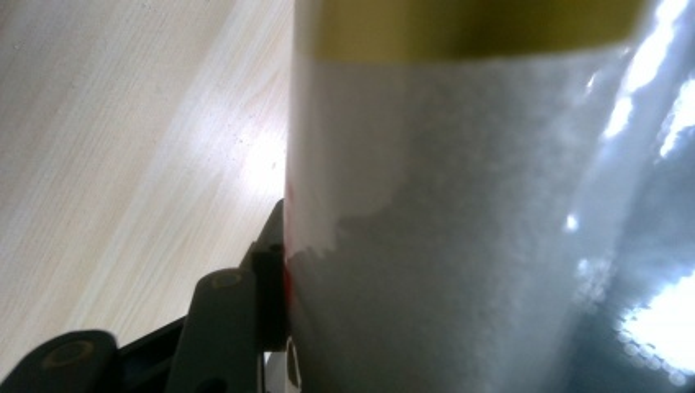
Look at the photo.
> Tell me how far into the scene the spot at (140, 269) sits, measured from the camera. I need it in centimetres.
approximately 21.8 centimetres
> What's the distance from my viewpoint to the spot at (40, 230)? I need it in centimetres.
approximately 15.2 centimetres
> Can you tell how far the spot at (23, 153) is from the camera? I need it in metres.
approximately 0.135 metres
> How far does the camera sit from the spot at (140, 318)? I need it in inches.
approximately 9.3 inches
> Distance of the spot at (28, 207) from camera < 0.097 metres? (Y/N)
N
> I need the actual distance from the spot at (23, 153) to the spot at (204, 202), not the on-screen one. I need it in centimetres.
approximately 12.1 centimetres
